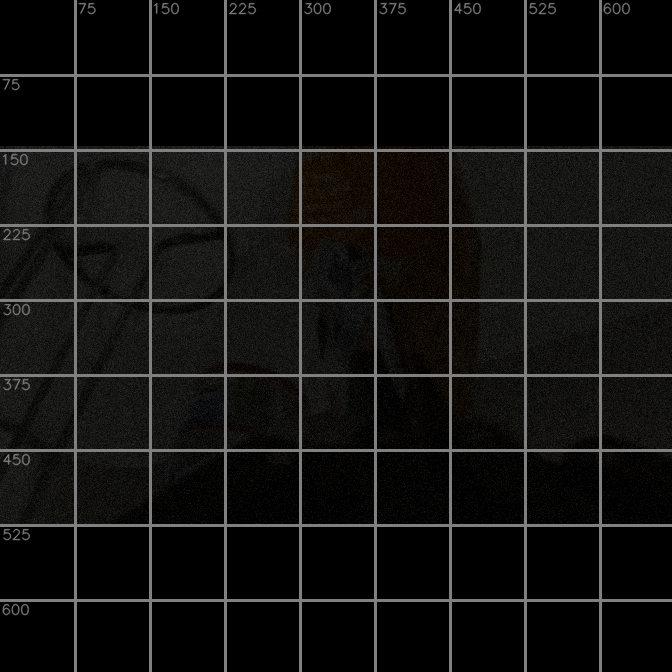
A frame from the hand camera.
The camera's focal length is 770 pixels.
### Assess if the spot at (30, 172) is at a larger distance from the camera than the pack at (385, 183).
Yes

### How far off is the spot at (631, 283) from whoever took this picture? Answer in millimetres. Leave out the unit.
437

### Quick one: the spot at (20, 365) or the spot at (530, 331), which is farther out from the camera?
spot at (20, 365)

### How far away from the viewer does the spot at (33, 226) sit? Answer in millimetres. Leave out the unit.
483

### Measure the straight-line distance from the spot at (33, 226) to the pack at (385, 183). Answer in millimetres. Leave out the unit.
382

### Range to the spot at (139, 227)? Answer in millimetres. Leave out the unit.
470

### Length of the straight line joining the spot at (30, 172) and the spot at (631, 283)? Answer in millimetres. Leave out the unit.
351

